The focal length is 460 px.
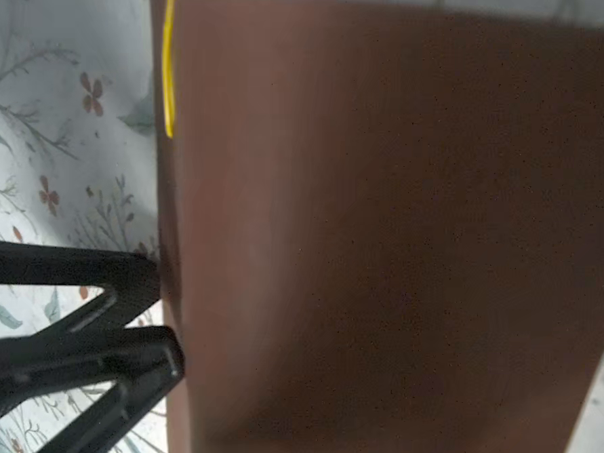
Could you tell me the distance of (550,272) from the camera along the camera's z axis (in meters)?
0.071

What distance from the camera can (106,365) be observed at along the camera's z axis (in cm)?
10.6

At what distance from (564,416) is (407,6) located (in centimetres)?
7.2

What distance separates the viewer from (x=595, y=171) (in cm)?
6.5

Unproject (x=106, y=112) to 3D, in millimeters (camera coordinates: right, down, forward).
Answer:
(-56, -30, 143)

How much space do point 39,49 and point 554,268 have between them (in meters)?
0.161

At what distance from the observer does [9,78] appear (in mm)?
175

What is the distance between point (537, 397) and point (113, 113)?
129 millimetres

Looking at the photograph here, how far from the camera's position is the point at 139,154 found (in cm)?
13.8

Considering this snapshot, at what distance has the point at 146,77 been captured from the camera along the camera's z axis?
0.128 m

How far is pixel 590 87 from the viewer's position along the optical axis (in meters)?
0.063

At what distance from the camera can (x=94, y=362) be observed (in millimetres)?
105

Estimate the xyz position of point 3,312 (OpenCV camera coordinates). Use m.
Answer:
(-0.155, 0.043, 0.248)

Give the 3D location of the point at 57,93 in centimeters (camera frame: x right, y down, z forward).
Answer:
(-7.7, -3.8, 15.7)

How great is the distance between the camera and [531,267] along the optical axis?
0.236ft

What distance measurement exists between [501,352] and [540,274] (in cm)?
1.5

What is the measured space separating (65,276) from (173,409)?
0.176 feet

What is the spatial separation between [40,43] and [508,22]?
0.471ft
